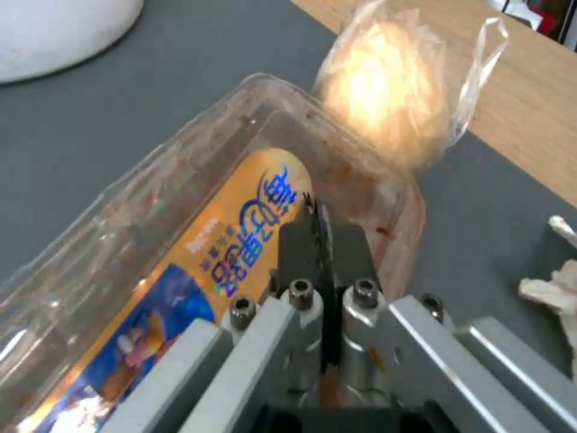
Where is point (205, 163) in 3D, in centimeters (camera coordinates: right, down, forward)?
(-4.6, -2.1, 16.0)

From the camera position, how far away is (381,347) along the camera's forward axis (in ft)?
0.272

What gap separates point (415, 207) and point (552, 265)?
78 mm

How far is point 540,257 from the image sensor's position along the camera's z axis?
0.526 ft

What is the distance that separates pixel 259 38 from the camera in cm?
22.8

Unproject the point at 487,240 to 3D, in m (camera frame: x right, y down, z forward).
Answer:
(0.111, 0.011, 0.161)

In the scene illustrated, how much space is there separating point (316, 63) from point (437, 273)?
14.2cm

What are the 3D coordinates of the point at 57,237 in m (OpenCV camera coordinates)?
(-0.108, 0.008, 0.134)

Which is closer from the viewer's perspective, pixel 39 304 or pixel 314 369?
pixel 314 369

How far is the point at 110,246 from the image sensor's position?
0.134 metres

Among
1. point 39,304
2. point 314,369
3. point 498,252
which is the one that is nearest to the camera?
point 314,369

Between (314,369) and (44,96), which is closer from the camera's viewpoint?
(314,369)

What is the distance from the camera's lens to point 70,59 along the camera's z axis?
0.620ft

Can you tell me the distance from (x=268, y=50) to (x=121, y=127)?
112 mm

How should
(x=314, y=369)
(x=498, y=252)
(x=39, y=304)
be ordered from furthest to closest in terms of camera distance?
(x=498, y=252) → (x=39, y=304) → (x=314, y=369)

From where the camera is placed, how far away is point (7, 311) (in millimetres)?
117

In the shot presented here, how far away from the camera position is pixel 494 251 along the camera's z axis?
0.159 m

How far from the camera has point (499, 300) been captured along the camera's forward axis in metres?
0.145

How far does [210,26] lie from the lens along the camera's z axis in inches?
9.00

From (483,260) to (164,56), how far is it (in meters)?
0.223

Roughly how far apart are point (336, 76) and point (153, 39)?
0.141m

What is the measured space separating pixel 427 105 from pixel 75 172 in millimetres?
190

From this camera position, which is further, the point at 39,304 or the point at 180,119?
the point at 180,119
